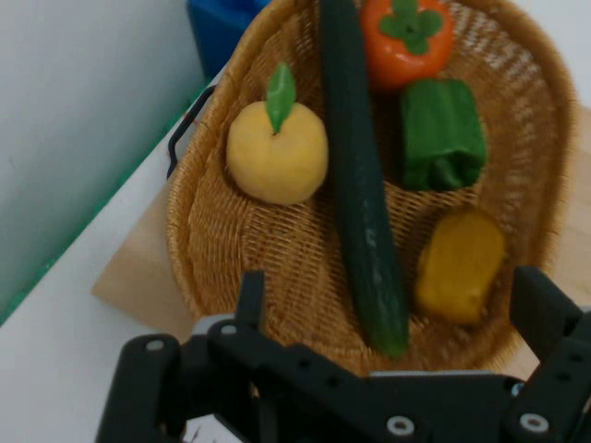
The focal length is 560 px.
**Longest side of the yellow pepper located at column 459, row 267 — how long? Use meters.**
0.084 metres

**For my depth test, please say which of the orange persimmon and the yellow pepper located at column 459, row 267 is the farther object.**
The orange persimmon

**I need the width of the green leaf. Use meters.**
0.022 metres

